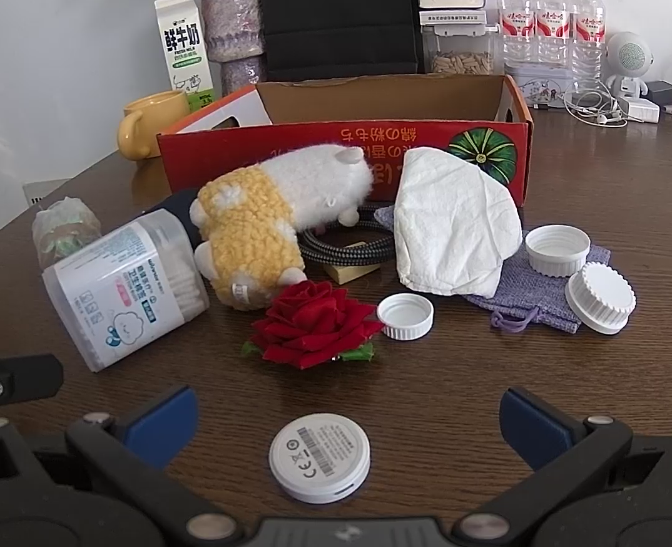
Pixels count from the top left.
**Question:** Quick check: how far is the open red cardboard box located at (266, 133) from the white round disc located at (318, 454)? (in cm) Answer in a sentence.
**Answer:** From the open red cardboard box located at (266, 133) to the white round disc located at (318, 454) it is 27 centimetres.

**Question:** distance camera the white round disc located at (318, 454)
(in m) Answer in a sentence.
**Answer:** The camera is separated from the white round disc located at (318, 454) by 0.18 metres.

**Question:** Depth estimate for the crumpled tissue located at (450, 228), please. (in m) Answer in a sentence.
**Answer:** The crumpled tissue located at (450, 228) is at a depth of 0.27 metres.

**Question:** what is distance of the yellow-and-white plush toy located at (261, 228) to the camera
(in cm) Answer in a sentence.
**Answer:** The yellow-and-white plush toy located at (261, 228) lies at roughly 25 centimetres from the camera.

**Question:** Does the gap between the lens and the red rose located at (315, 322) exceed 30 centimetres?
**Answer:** No.

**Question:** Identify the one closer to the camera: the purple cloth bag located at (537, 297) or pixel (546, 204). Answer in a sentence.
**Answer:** Measured from the camera, the closer of the purple cloth bag located at (537, 297) and pixel (546, 204) is the purple cloth bag located at (537, 297).

